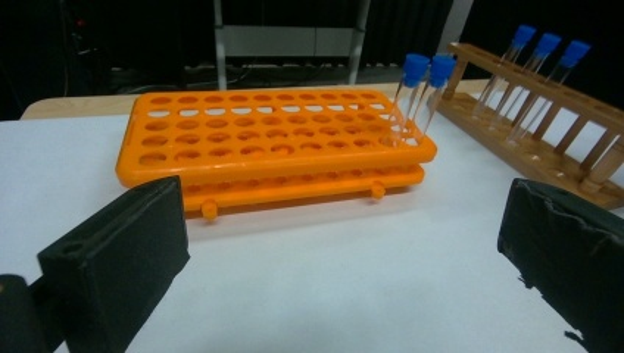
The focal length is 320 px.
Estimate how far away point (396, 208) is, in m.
0.28
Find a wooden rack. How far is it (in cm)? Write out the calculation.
Position in the image: (540, 159)
Edges: (517, 169), (553, 85)
Size in the image = sqrt((553 - 517)^2 + (169 - 85)^2) = 91 px
Physical size ≈ 8.9 cm
Distance = focal length * physical size / size in the image = 320 * 8.9 / 91 = 31.3 cm
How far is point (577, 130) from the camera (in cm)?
33.4
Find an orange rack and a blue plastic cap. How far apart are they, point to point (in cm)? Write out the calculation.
Orange rack: pixel (256, 146), depth ≈ 24.1 cm
Blue plastic cap: pixel (417, 62), depth ≈ 22.2 cm
Offset across the image ≈ 12.8 cm
Depth offset = 24.1 - 22.2 = 1.9 cm
Straight-line distance = sqrt(offset across the image^2 + depth offset^2) = sqrt(12.8^2 + 1.9^2) = 12.9 cm
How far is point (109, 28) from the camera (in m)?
1.65
